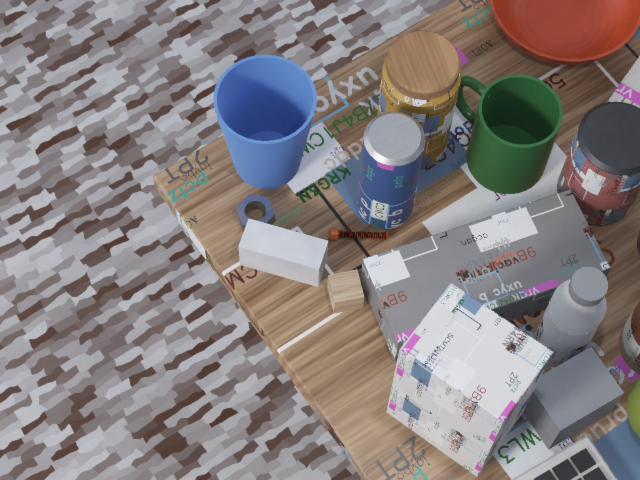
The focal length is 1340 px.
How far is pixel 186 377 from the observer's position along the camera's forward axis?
1961 millimetres

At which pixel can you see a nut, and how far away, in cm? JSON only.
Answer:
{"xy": [255, 204], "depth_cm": 125.7}

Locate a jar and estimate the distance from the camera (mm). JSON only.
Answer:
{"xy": [423, 86], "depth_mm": 1160}

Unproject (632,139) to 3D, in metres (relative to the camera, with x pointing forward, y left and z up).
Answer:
(1.178, -0.274, 0.088)

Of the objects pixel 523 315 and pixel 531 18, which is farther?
pixel 531 18

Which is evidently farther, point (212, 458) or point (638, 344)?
point (212, 458)

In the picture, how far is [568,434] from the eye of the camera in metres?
1.16

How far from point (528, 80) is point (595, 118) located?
0.08m

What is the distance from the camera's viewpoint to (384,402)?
1.19m

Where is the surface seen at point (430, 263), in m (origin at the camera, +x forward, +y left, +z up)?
(1.191, -0.098, -0.021)

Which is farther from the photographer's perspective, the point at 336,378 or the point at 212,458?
the point at 212,458

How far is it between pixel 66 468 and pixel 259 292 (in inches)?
30.95

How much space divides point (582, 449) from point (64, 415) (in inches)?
38.55

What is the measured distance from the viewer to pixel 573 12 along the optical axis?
1.36 metres

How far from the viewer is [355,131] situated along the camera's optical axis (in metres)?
1.30

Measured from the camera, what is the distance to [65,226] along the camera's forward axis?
2059mm

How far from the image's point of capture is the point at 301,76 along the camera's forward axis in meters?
1.20

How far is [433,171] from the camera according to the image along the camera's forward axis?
1.29 metres

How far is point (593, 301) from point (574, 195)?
0.583 ft
